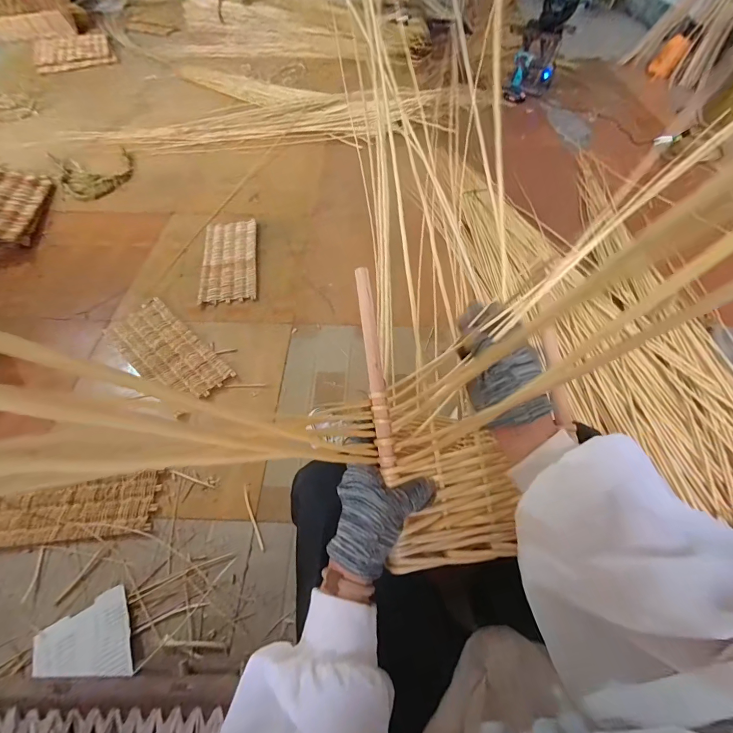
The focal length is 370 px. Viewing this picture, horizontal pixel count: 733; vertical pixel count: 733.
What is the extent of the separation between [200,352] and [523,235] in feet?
4.044

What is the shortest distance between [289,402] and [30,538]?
0.661 m

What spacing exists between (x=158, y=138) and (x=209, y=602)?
2290 millimetres

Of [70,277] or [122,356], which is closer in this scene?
[122,356]

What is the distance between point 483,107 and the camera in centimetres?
221.0

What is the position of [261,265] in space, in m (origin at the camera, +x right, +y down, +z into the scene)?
(-0.401, -0.384, 1.404)

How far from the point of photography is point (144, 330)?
1201mm

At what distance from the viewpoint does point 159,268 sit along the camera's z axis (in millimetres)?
1379

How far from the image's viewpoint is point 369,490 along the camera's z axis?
0.346m

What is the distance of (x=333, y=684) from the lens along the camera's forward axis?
271 mm

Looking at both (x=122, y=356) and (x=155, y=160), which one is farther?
(x=155, y=160)

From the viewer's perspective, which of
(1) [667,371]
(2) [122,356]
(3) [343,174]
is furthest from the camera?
(3) [343,174]

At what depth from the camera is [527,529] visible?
0.964 feet

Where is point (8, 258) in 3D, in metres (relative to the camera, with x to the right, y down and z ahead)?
(-1.407, -0.426, 1.447)

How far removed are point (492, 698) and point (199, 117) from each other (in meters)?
2.768

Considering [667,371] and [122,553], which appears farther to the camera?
[667,371]

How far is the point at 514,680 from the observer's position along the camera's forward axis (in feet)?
1.228

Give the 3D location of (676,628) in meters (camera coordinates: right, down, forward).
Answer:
(0.211, 0.178, 0.251)

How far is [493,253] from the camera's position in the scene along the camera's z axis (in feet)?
4.491

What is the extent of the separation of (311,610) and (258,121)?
2.485m

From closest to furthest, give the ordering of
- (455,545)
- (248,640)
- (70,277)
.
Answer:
(455,545) < (248,640) < (70,277)

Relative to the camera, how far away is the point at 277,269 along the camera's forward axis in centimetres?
139.5
